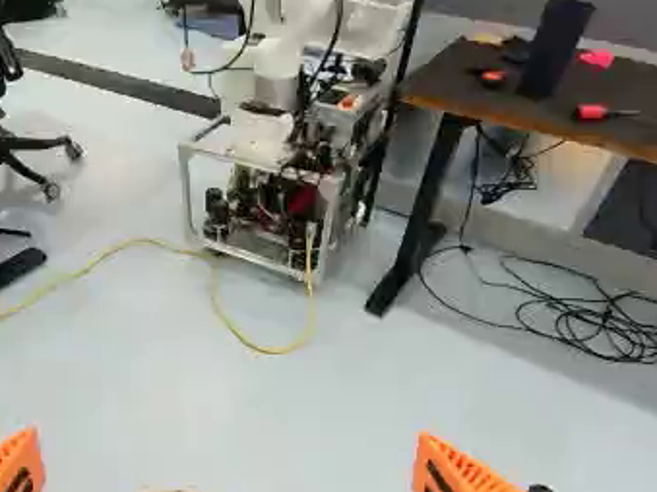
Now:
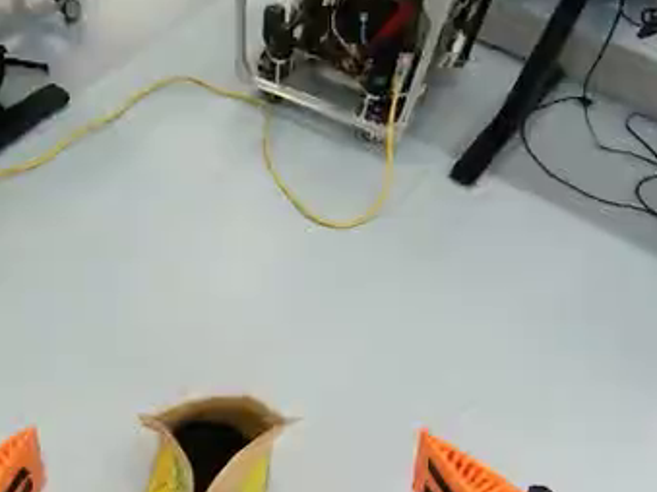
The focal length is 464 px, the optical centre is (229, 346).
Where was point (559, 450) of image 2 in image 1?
out of view
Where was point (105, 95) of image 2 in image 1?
[77, 255]
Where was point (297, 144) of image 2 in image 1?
[238, 288]
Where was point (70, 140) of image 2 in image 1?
[45, 291]
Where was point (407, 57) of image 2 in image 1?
[313, 224]
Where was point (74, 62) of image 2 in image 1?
[53, 230]
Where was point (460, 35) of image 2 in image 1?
[361, 204]
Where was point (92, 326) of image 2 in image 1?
[56, 449]
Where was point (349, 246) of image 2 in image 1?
[285, 369]
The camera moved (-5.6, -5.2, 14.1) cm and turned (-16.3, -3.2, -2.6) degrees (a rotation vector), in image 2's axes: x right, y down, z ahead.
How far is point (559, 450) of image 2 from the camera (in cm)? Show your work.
In image 1: out of view, so can't triangulate
Depth: about 87.9 cm
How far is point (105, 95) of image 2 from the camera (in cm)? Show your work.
In image 1: (77, 255)
Lens distortion: small
With the camera's turn undone = (77, 255) rotated by (16.3, 3.2, 2.6) degrees = (99, 101)
Shift in x = 99 - 105 = -6 px, too small to triangulate
Depth: about 139.0 cm
